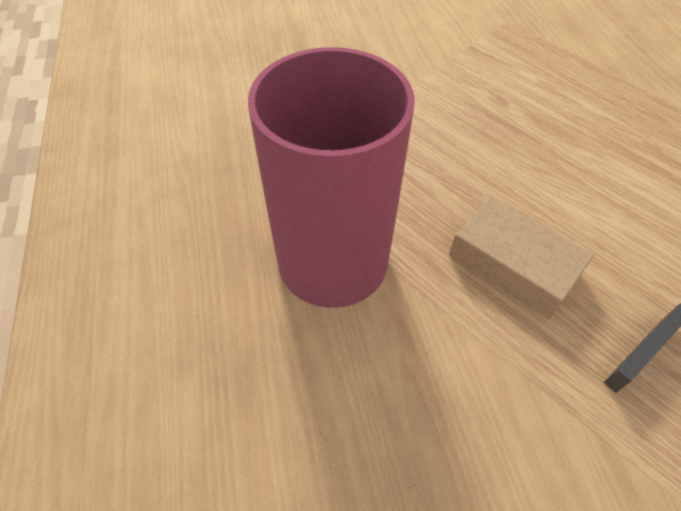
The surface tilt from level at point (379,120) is 90°.
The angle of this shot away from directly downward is 35°.
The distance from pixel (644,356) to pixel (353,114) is 0.23 m.
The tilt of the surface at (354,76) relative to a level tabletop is 90°.
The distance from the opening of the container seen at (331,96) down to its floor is 0.14 m.
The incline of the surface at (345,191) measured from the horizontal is 90°.
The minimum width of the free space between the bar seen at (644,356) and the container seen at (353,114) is 0.15 m.
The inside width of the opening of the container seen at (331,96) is 0.08 m.
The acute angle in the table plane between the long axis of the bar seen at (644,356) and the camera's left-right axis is 40°.
